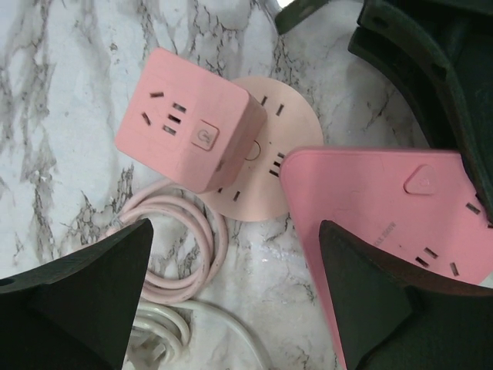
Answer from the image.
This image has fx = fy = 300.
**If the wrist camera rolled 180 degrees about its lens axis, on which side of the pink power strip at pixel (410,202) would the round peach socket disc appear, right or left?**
right

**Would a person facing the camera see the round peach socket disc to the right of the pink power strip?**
yes

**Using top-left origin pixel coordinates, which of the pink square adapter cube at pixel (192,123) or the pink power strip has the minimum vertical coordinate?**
the pink square adapter cube

